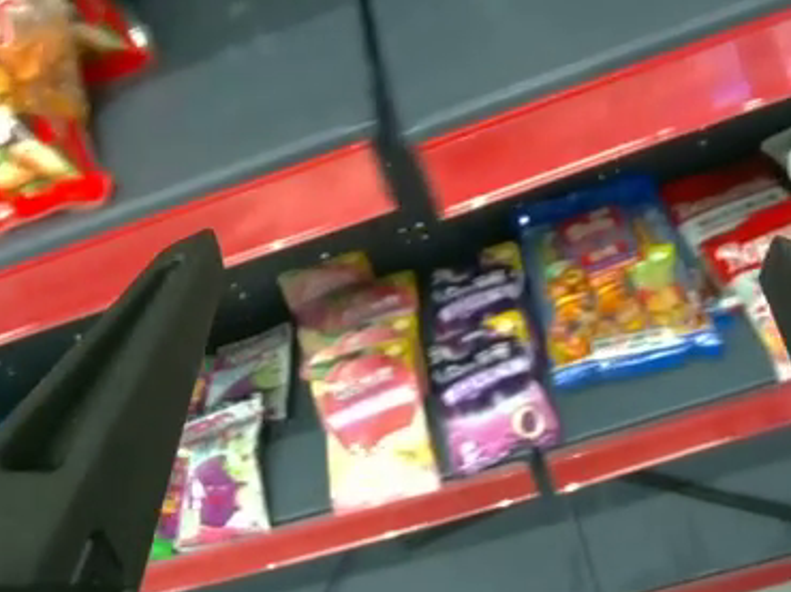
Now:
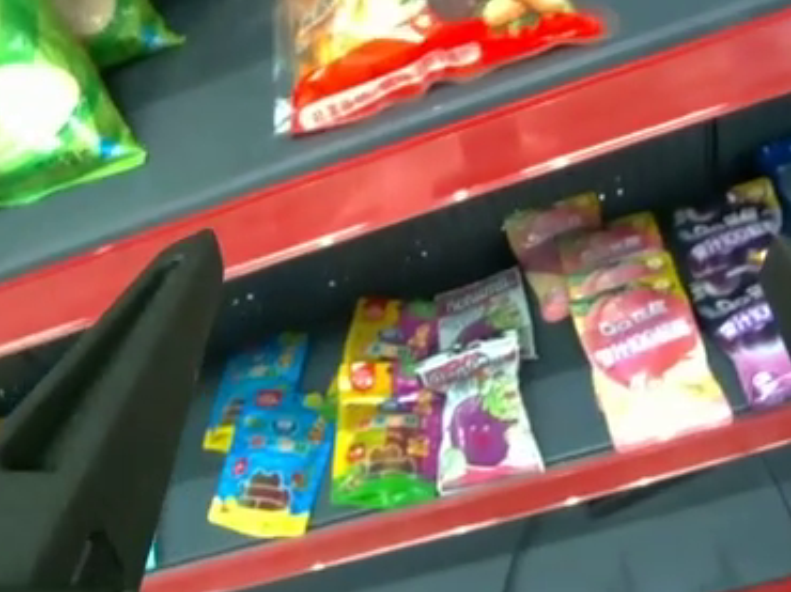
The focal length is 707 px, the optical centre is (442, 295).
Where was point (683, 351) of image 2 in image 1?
[401, 418]
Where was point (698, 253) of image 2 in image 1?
[444, 315]
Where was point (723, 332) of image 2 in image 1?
[447, 398]
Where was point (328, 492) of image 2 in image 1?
hidden
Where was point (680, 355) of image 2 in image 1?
[398, 422]
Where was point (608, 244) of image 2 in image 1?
[369, 303]
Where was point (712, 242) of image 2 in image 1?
[457, 305]
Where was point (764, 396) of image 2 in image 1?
[466, 464]
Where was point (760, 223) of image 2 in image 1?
[503, 286]
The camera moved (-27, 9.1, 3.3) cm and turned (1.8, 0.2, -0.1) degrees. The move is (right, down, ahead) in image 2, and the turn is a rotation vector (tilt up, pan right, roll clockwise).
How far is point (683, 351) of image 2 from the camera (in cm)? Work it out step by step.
Match in image 1: (401, 418)
Lens distortion: small
Corrected for the turn = (401, 418) rotated by (-1.8, -0.2, 0.1) degrees = (398, 441)
Parallax in x = 398 - 683 = -285 px
Pixels from centre = 398 - 442 = -44 px
Depth = (focal length × move right - pixels from centre × move ahead) / parallax = (707 × (-27) - (-44) × 3.3) / (-285) = (-19089 - (-145.2)) / (-285) = -18943.8 / (-285) = 66.5 cm
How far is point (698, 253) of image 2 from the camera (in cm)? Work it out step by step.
Match in image 1: (444, 315)
Lens distortion: small
Corrected for the turn = (444, 315) rotated by (-1.8, -0.2, 0.1) degrees = (441, 337)
Parallax in x = 441 - 698 = -257 px
Pixels from centre = 441 - 442 = -1 px
Depth = (focal length × move right - pixels from centre × move ahead) / parallax = (707 × (-27) - (-1) × 3.3) / (-257) = (-19089 - (-3.3)) / (-257) = -19085.7 / (-257) = 74.3 cm
